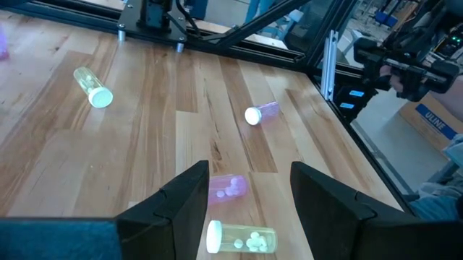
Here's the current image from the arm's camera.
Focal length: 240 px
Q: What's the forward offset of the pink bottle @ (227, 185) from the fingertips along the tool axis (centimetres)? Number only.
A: 11.0
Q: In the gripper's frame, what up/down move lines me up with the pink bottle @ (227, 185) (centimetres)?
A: 7.8 down
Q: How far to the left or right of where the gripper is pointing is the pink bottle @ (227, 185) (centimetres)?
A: 1.6 left
